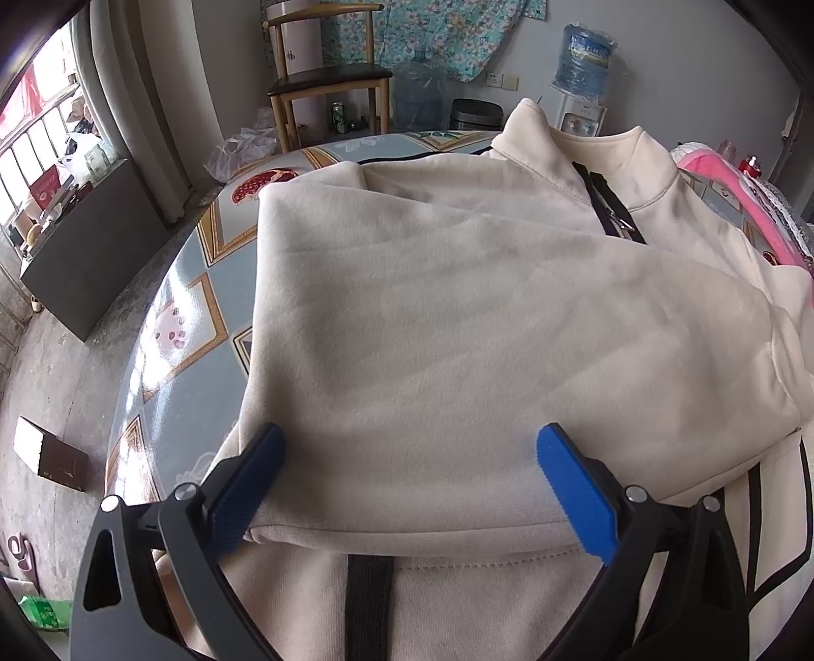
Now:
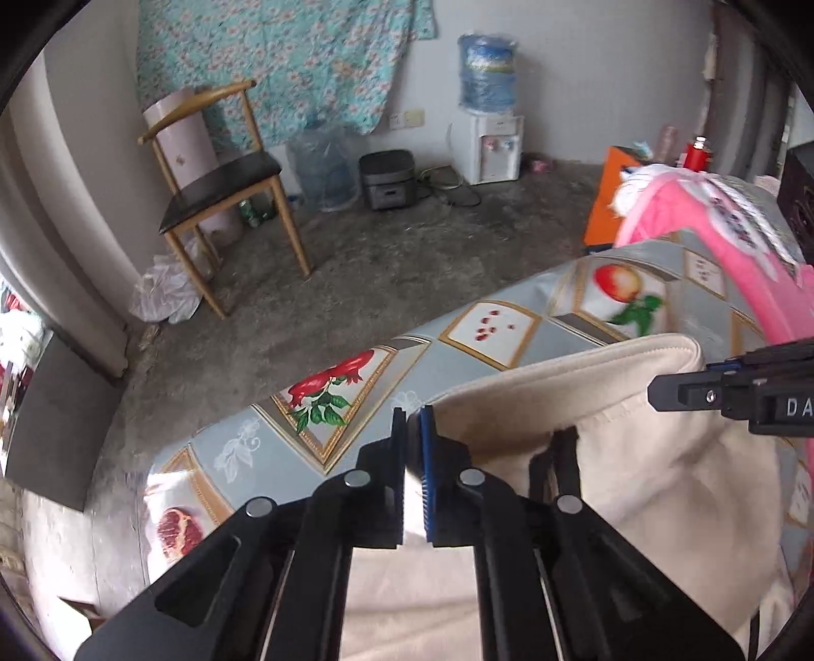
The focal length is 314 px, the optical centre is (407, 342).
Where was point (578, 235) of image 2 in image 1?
hidden
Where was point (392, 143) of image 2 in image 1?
[486, 96]
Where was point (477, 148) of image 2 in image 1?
[560, 122]
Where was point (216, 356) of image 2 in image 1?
hidden
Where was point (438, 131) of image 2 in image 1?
[529, 99]
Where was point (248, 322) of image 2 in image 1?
hidden
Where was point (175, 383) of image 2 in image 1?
hidden
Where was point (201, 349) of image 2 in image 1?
hidden
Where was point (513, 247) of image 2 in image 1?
hidden
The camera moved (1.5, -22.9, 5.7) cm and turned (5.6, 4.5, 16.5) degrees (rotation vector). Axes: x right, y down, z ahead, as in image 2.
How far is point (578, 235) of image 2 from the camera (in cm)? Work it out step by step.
Match in image 1: hidden, so can't triangulate
Estimated depth ≈ 104.5 cm
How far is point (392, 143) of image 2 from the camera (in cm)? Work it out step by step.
Match in image 1: (486, 96)
Lens distortion: too large to triangulate
Estimated depth ≈ 129.0 cm
